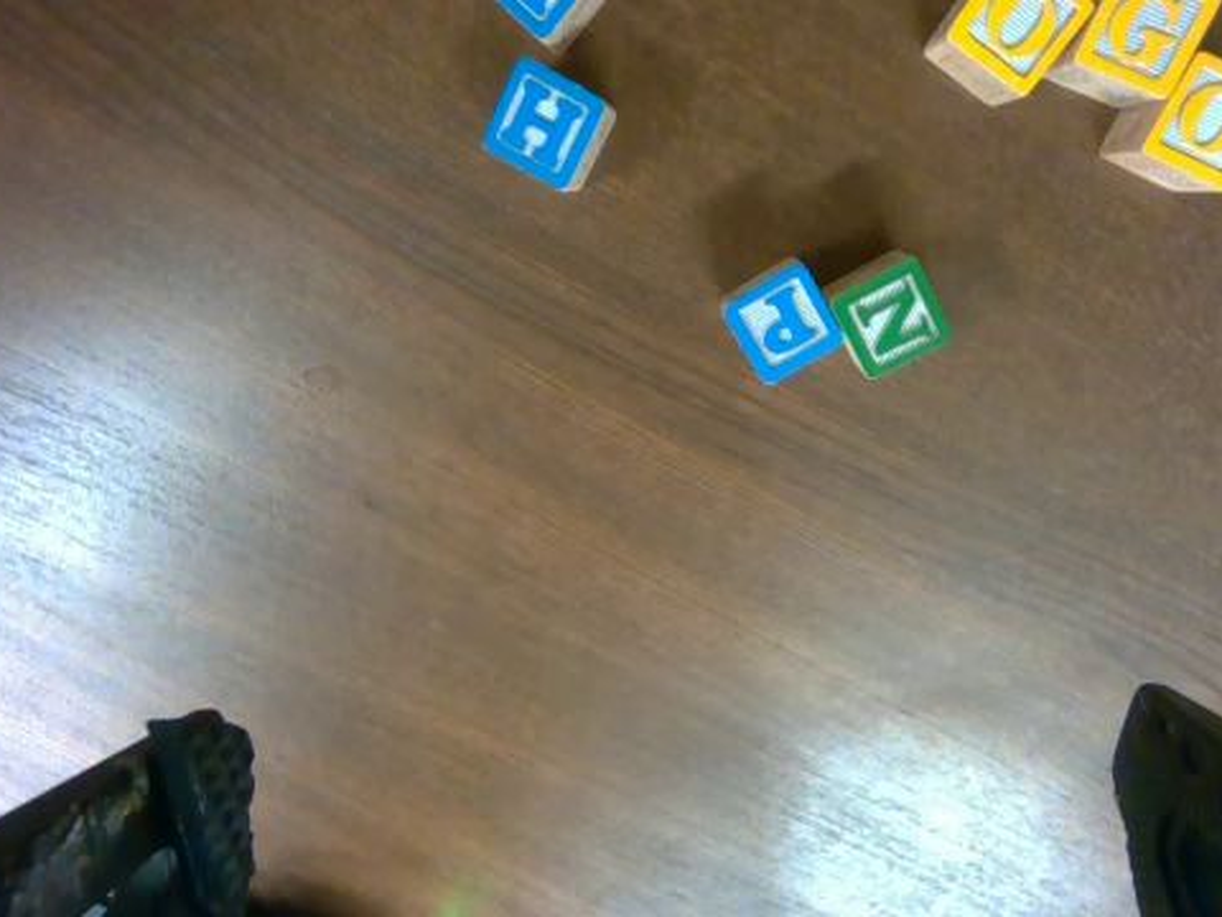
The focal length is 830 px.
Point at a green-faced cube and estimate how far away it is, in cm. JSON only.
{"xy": [887, 304], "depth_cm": 26.4}
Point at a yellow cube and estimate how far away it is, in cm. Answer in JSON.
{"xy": [1185, 141], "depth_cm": 24.2}
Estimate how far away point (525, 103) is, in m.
0.253
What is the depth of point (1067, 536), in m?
0.315
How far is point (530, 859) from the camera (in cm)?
38.4
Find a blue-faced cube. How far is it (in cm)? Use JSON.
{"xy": [551, 118], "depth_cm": 25.4}
